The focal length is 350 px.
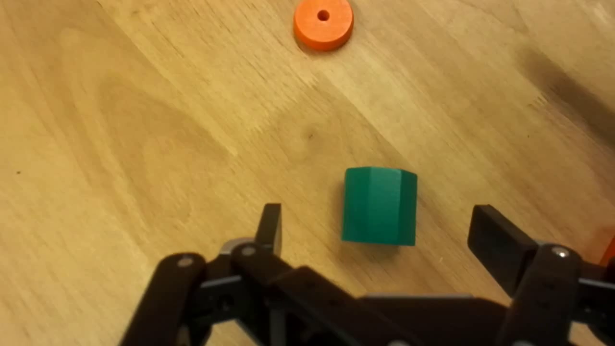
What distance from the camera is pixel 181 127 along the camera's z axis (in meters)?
0.218

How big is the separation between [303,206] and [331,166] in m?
0.029

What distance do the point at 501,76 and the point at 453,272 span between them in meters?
0.123

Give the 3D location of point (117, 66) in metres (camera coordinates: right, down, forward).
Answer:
(-0.122, -0.070, 0.225)

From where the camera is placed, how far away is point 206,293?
108 mm

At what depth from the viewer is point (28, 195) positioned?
214 mm

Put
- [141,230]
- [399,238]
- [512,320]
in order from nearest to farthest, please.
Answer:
[512,320] → [399,238] → [141,230]

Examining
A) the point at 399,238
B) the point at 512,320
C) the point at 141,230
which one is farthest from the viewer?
the point at 141,230

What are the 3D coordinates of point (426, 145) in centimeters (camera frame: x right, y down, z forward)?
(7.1, -1.8, 21.2)

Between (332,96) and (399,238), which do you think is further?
(332,96)

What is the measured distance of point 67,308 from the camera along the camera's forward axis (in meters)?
0.203

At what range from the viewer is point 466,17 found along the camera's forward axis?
0.734 ft

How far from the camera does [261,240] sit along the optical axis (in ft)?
0.407

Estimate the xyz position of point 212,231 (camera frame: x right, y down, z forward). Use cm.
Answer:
(-5.7, 3.3, 20.7)

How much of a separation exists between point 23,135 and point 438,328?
256 mm

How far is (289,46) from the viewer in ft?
0.735

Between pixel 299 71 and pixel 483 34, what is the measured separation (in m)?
0.118

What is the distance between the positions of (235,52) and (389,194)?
0.440ft

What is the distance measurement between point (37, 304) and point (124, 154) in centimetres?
9.9

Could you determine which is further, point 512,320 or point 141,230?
point 141,230

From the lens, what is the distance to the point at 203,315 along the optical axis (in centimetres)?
11.0

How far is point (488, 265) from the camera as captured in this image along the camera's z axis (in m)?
0.144

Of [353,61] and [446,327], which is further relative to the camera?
[353,61]
